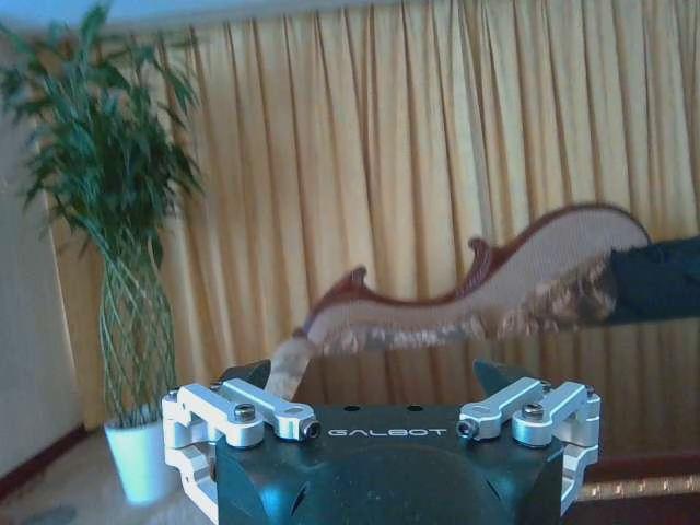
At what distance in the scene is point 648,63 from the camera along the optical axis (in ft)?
8.12

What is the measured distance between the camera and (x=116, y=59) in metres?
1.93

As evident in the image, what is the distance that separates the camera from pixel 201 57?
248.6cm

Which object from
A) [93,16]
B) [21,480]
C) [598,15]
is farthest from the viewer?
[598,15]

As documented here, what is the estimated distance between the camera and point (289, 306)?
259.2 centimetres

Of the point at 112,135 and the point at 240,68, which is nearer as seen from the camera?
the point at 112,135

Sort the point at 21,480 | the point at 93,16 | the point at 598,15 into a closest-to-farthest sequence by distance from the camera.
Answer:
the point at 93,16 → the point at 21,480 → the point at 598,15

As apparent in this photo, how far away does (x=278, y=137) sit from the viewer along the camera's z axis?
2.51 m

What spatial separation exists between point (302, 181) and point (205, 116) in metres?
0.68

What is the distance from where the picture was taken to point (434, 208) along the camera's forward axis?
2.52 m

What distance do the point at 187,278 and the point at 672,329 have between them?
2355 mm

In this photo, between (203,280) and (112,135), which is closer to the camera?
(112,135)

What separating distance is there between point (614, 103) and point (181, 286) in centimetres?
274.4

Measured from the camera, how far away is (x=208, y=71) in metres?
2.49

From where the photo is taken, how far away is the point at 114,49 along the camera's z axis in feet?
6.98

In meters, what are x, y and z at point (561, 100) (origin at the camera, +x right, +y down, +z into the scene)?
(1.224, -0.981, 2.501)

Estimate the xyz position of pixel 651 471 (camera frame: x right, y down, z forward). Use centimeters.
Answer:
(29.0, 19.8, 41.5)

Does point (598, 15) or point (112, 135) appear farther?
point (598, 15)

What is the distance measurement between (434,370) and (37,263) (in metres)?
2.56

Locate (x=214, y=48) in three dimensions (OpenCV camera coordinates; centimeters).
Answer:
(-79.4, -127.1, 248.3)

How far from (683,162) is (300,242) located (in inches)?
89.11

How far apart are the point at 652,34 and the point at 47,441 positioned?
409.5 centimetres

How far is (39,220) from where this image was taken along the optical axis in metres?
2.40
